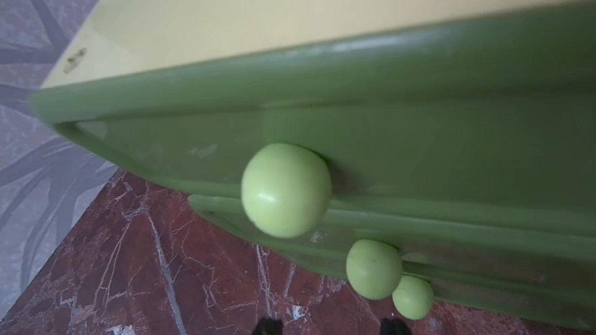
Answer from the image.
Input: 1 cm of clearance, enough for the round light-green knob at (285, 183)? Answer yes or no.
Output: No.
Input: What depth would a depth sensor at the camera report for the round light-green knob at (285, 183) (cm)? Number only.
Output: 7.9
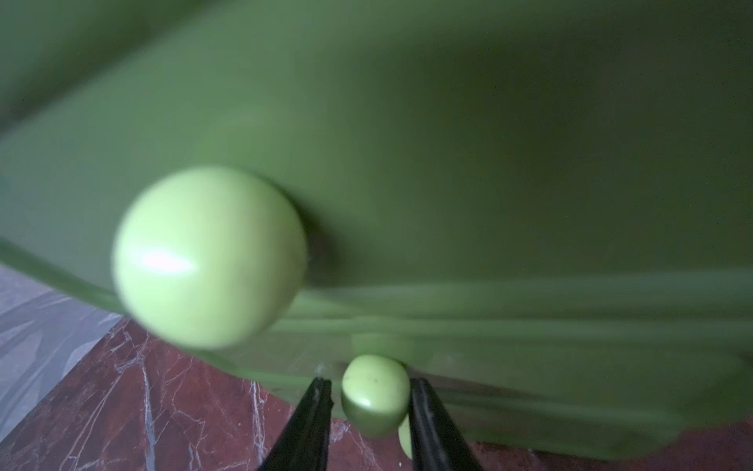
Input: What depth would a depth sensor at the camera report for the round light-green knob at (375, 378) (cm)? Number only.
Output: 8.2
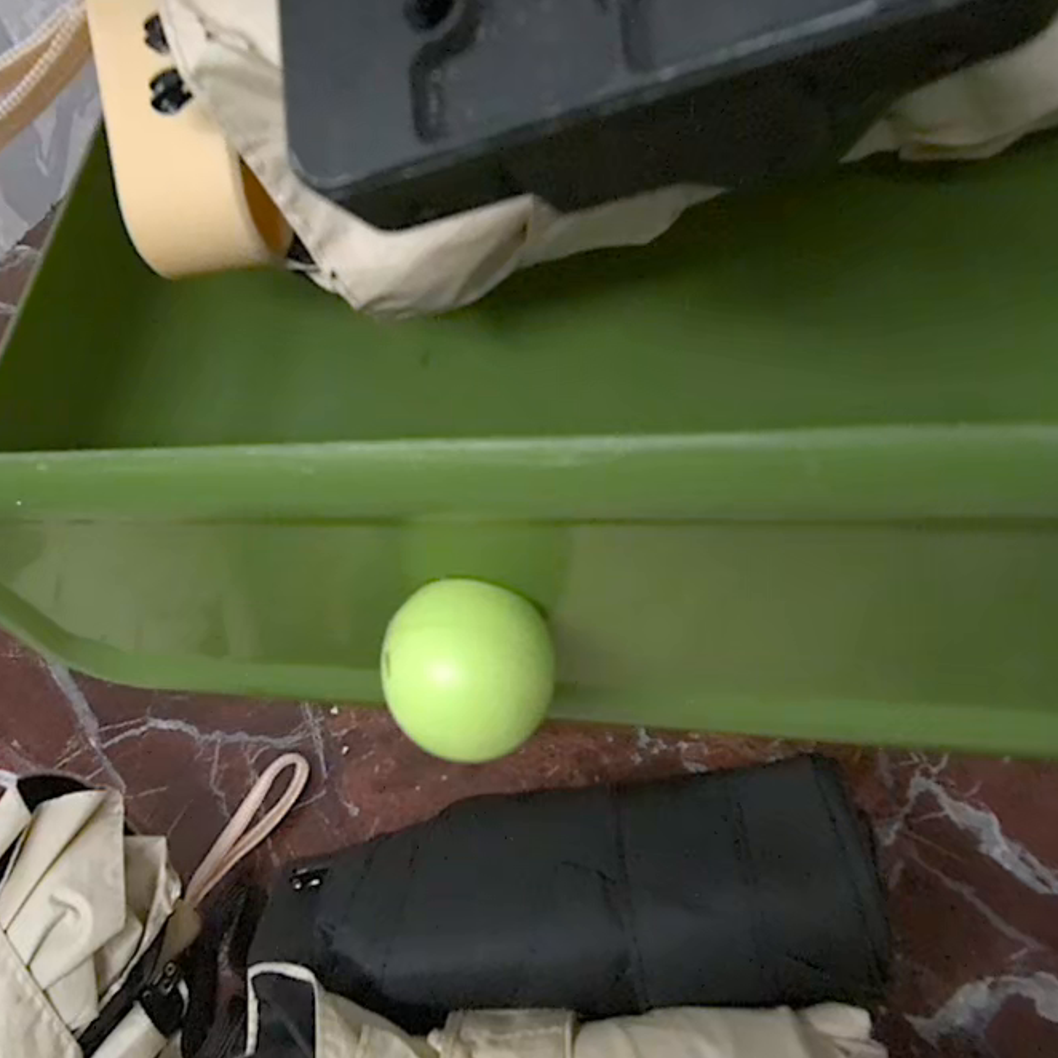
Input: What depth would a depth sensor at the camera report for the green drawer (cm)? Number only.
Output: 10.3
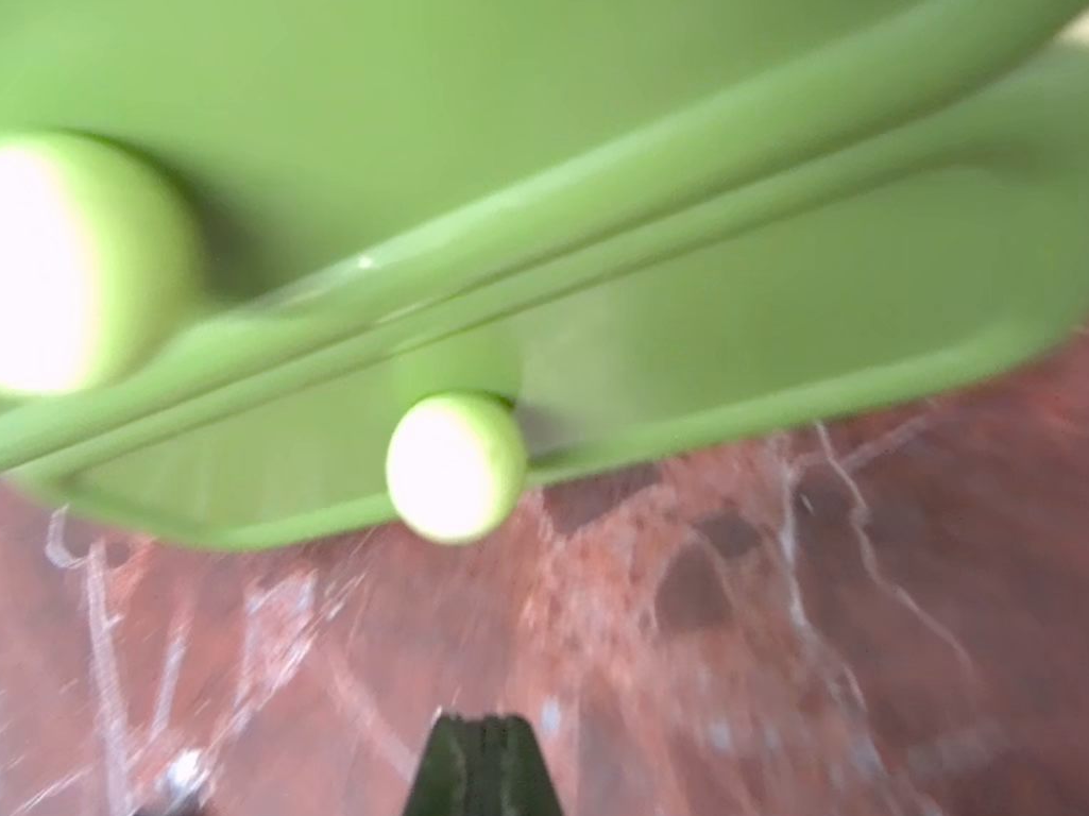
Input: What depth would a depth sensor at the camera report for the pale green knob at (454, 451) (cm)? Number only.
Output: 11.7
